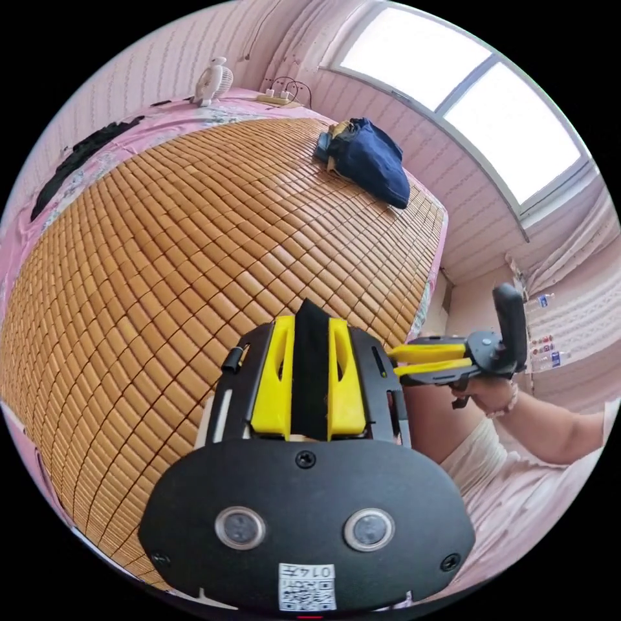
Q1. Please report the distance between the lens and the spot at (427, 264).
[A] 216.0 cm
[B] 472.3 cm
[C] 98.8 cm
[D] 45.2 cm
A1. [D] 45.2 cm

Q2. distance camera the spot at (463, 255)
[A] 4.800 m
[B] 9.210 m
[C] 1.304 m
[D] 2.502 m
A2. [C] 1.304 m

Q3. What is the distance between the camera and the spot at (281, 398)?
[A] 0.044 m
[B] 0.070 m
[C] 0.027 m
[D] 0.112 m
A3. [B] 0.070 m

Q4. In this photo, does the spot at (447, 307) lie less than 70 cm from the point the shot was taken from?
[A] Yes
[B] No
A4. [B] No

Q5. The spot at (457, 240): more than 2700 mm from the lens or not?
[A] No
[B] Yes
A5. [A] No

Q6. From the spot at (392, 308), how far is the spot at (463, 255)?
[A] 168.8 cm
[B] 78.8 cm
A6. [A] 168.8 cm

